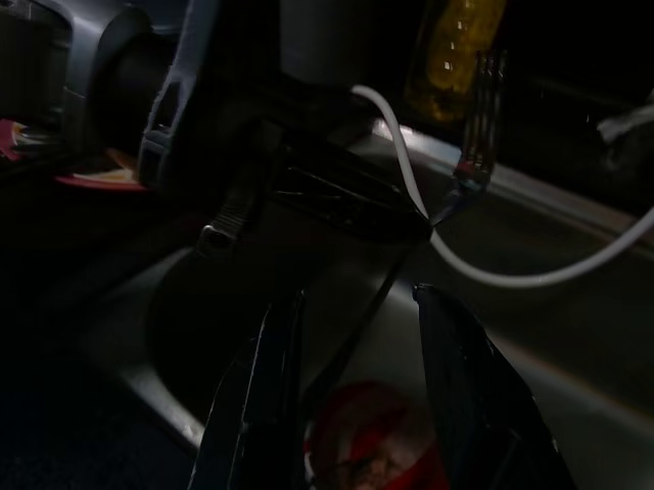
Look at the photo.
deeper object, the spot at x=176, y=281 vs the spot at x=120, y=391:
the spot at x=176, y=281
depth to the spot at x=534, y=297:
43.7 cm
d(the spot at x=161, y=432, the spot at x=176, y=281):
11.9 cm
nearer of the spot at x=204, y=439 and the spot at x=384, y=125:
the spot at x=204, y=439
